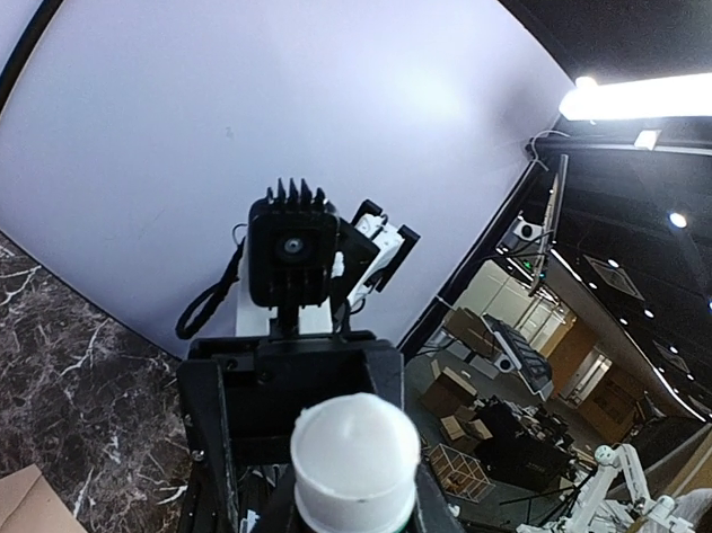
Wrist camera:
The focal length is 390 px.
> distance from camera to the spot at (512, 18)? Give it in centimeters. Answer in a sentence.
The spot at (512, 18) appears at a camera distance of 64.0 centimeters.
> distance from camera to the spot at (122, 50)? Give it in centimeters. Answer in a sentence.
The spot at (122, 50) appears at a camera distance of 54.9 centimeters.
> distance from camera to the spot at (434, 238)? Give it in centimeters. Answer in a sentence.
The spot at (434, 238) appears at a camera distance of 73.3 centimeters.
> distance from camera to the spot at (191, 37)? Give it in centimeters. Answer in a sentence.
The spot at (191, 37) appears at a camera distance of 56.8 centimeters.
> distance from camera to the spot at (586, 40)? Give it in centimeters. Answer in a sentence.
The spot at (586, 40) appears at a camera distance of 192.3 centimeters.
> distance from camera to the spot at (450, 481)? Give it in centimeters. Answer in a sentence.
The spot at (450, 481) appears at a camera distance of 237.3 centimeters.
